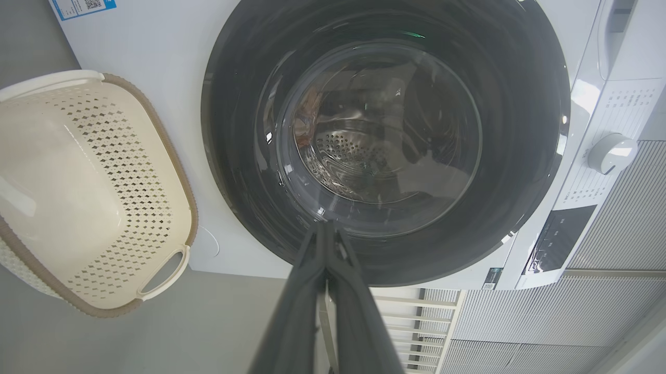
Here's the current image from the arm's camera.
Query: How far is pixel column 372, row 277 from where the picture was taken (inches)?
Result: 16.3 inches
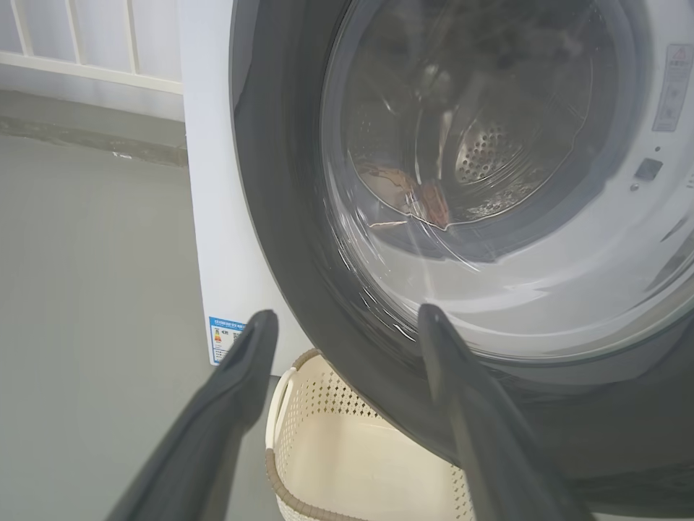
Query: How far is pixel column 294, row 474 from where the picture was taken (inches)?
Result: 18.5 inches
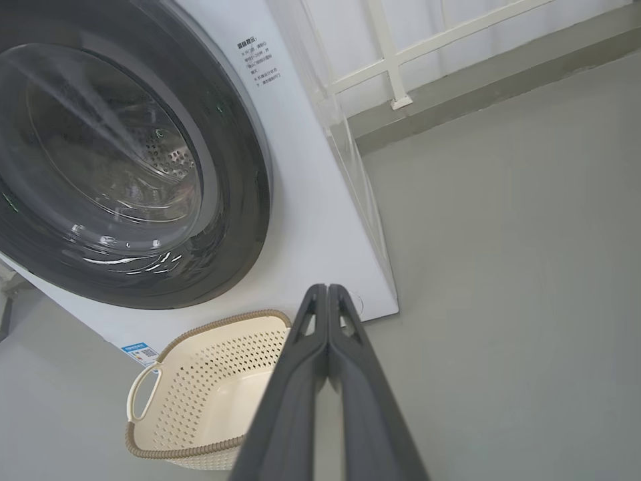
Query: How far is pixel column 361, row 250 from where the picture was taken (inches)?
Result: 18.5 inches
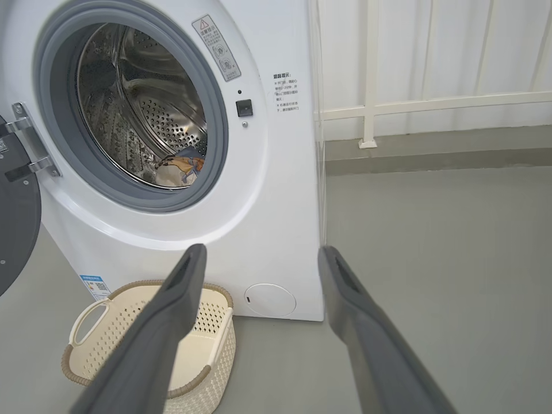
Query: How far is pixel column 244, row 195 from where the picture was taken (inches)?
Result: 17.6 inches
